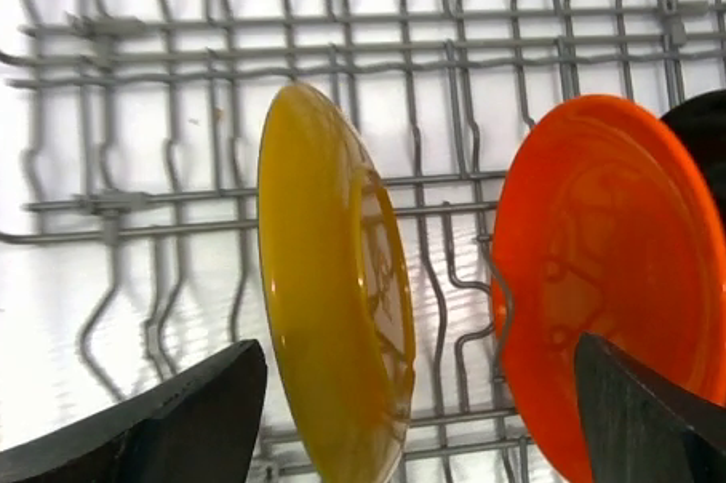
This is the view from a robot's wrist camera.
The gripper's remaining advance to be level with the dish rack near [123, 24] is 201 mm.
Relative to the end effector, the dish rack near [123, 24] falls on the left.
